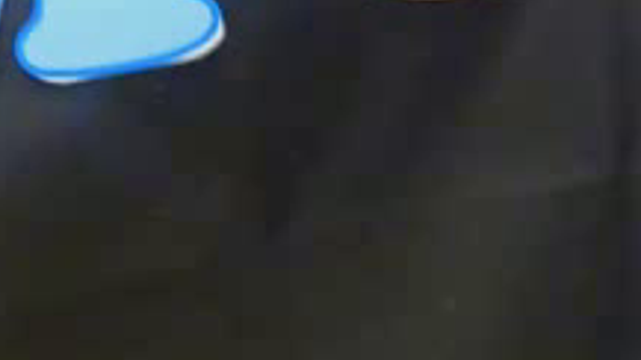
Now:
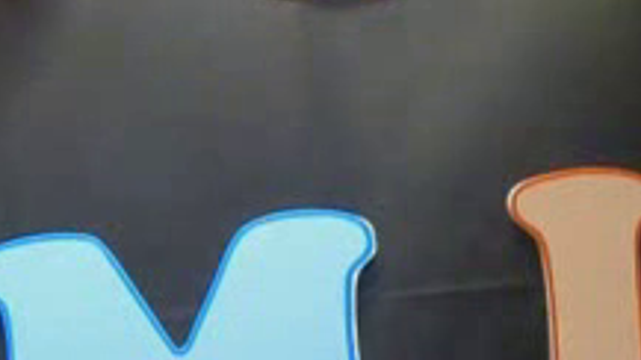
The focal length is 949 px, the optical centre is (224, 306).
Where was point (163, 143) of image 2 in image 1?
out of view
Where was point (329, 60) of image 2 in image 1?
out of view
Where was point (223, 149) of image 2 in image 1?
out of view
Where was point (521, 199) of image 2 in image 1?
out of view
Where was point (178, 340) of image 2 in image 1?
out of view
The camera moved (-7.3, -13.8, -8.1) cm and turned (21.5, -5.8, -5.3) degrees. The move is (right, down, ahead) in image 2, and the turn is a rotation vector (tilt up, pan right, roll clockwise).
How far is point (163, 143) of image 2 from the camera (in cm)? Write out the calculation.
Same point in image 1: out of view, so can't triangulate
Depth by eye ~ 82.3 cm
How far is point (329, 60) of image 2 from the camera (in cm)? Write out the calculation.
Same point in image 1: out of view, so can't triangulate
Depth by eye ~ 83.9 cm
